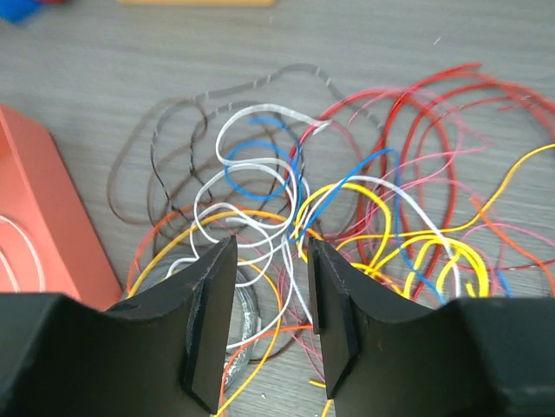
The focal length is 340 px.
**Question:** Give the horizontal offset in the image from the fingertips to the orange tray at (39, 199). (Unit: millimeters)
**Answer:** left 180 mm

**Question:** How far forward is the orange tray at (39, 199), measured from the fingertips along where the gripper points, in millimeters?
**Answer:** 87 mm

